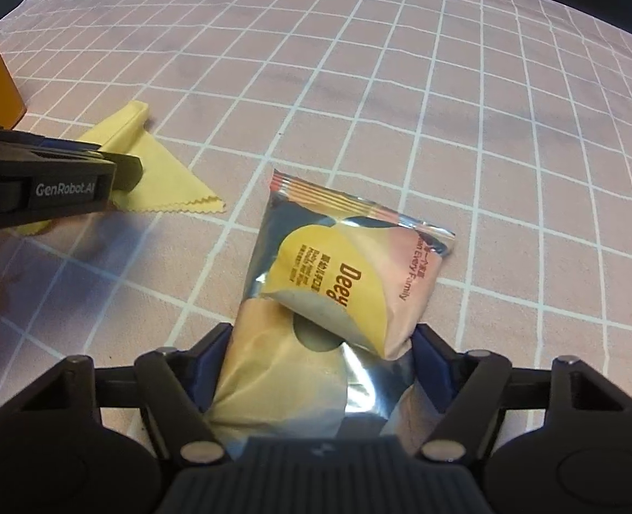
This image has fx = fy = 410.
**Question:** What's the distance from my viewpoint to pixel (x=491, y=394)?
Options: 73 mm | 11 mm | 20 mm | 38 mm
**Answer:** 73 mm

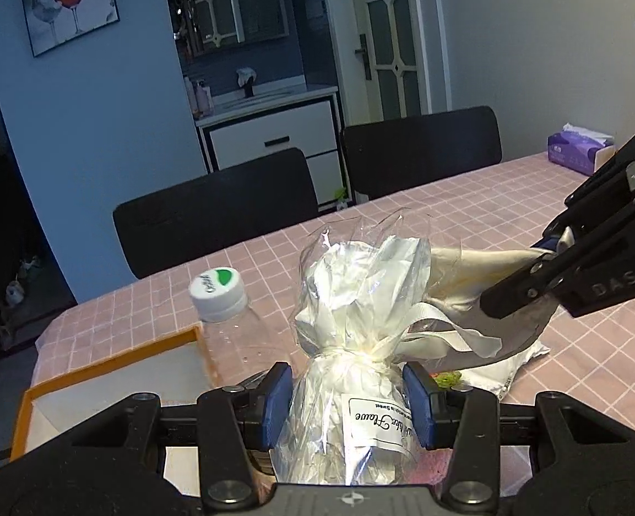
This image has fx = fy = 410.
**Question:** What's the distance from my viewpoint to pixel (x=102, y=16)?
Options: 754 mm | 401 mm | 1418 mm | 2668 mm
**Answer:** 1418 mm

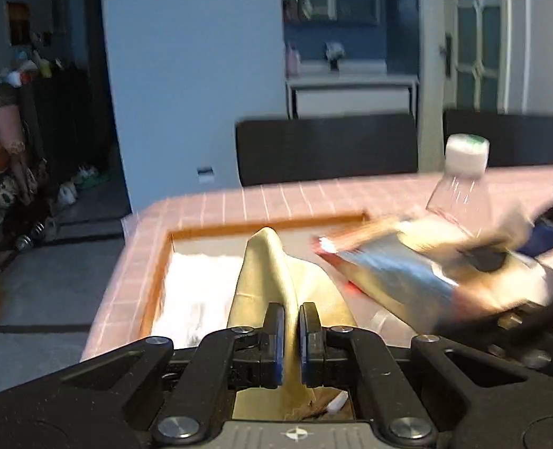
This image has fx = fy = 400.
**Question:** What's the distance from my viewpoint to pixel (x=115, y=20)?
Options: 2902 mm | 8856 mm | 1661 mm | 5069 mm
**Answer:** 1661 mm

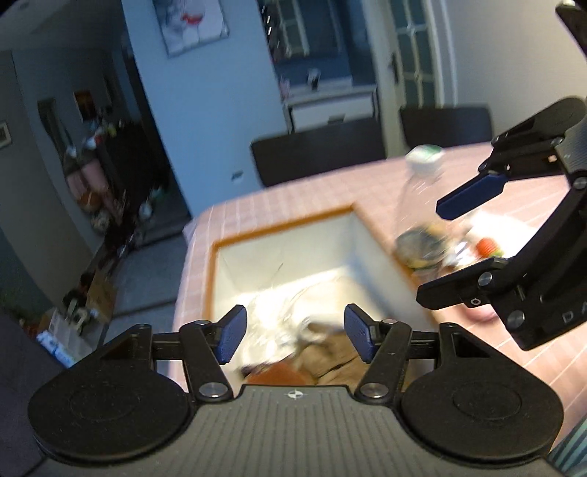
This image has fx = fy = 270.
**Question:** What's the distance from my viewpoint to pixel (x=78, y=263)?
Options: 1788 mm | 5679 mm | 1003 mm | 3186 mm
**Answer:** 1788 mm

